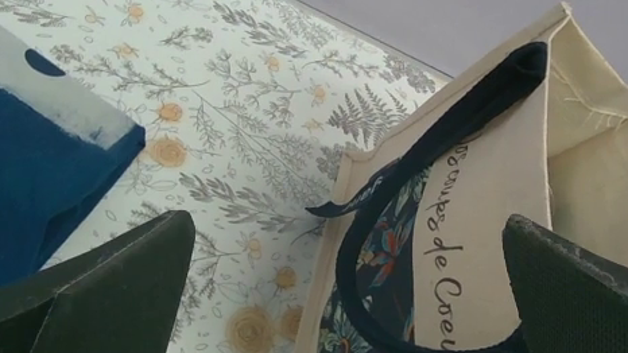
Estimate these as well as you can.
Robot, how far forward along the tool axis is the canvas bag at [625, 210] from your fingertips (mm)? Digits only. 150
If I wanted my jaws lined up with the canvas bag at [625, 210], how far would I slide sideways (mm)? right by 215
